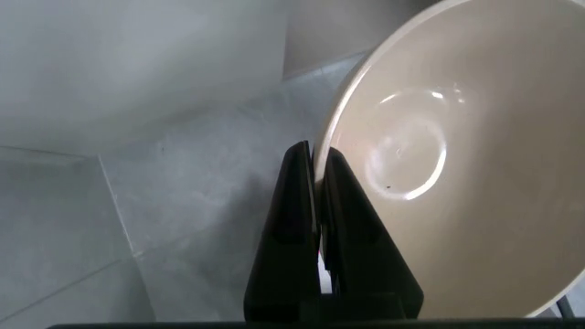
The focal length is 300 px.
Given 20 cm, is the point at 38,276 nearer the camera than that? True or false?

False.

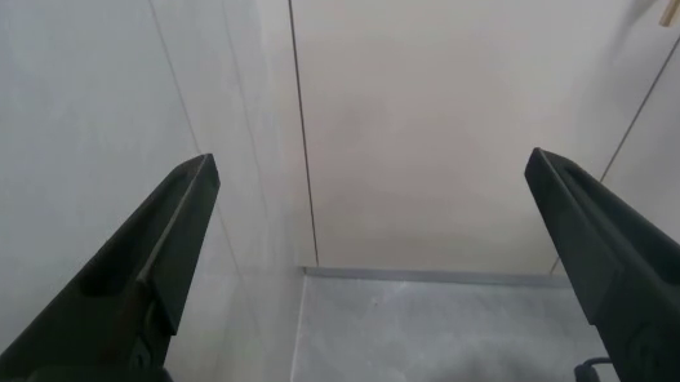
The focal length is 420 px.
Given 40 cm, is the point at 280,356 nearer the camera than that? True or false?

False.

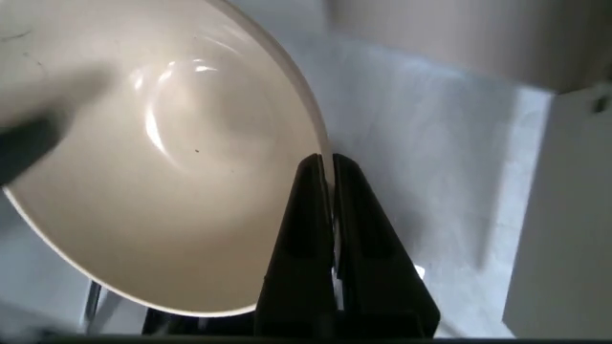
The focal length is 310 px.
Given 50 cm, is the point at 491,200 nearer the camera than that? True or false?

False.

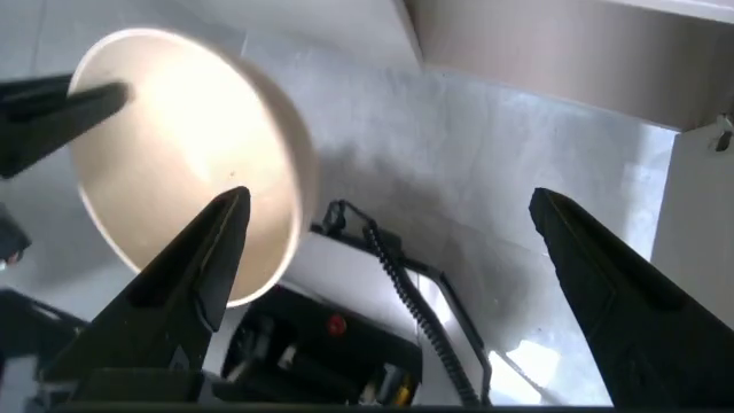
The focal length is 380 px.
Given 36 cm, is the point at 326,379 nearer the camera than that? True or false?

False.

